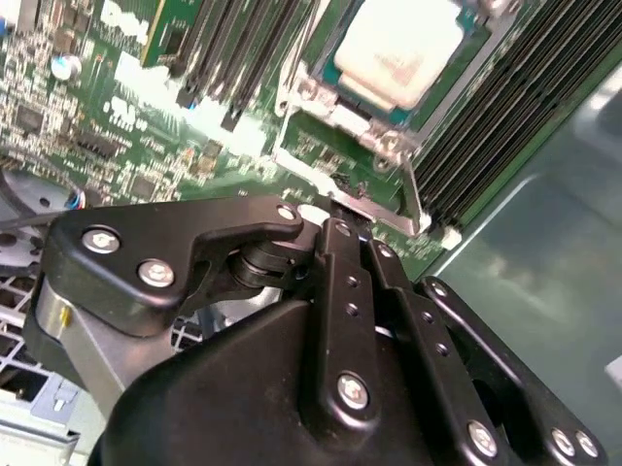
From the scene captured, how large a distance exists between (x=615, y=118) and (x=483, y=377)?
13.8 cm

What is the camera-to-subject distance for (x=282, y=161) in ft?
0.621

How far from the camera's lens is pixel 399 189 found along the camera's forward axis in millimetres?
202

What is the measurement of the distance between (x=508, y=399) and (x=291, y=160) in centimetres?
13.6

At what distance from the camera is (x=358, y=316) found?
0.270 ft

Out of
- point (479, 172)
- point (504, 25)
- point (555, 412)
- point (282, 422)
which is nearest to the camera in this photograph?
point (282, 422)

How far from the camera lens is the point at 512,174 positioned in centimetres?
19.7

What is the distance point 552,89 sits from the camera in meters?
0.174

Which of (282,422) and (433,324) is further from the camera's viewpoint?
(433,324)

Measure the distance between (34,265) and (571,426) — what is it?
26.3 centimetres

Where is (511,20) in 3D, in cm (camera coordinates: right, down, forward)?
(8.5, -8.8, 16.0)

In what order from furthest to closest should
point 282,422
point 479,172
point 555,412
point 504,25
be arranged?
1. point 479,172
2. point 504,25
3. point 555,412
4. point 282,422

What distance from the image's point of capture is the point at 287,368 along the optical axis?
0.231ft

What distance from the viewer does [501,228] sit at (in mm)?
193

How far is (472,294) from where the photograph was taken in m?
0.191

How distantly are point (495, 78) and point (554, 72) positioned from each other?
0.086 feet

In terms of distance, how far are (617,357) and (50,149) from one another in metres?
0.251

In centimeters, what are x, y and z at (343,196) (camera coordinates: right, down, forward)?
(1.4, -1.4, 15.3)

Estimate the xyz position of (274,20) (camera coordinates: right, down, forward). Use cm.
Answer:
(-1.4, -8.7, 15.8)

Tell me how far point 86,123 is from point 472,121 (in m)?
0.184

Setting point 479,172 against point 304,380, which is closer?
point 304,380

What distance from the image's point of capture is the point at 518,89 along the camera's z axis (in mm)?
174

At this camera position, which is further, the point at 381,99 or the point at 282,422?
the point at 381,99
